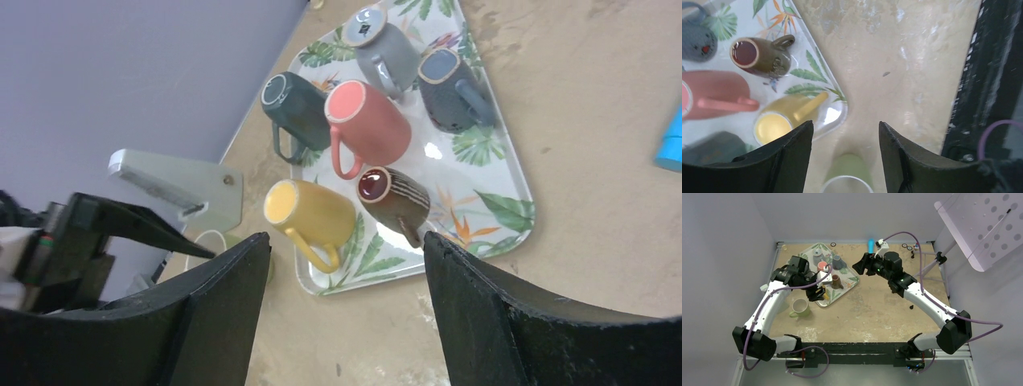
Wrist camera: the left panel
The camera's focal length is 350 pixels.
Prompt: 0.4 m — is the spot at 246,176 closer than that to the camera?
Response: no

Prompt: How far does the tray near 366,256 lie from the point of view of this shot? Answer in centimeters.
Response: 44.6

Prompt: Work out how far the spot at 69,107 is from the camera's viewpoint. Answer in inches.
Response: 21.4

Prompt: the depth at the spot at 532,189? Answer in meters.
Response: 0.372

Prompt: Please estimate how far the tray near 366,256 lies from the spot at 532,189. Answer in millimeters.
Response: 205

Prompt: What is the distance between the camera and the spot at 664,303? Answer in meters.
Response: 0.287

